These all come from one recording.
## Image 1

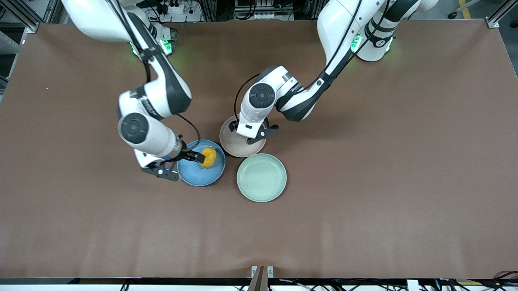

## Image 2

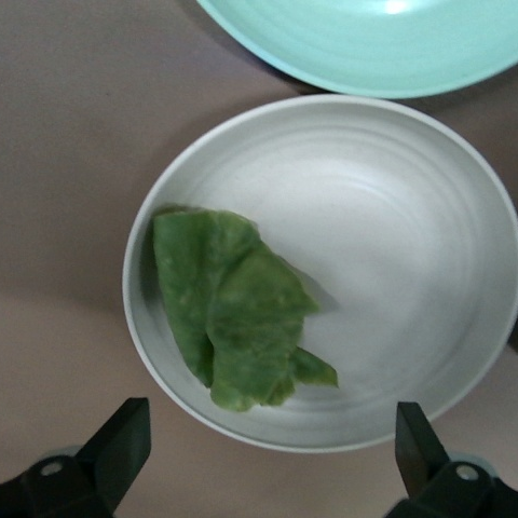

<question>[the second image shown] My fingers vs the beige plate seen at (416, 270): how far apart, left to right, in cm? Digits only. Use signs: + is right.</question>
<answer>7.2</answer>
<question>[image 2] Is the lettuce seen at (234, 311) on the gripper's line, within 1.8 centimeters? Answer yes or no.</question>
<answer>no</answer>
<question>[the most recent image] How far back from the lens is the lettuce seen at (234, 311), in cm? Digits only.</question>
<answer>19.9</answer>
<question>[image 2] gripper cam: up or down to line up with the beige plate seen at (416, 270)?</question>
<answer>up</answer>
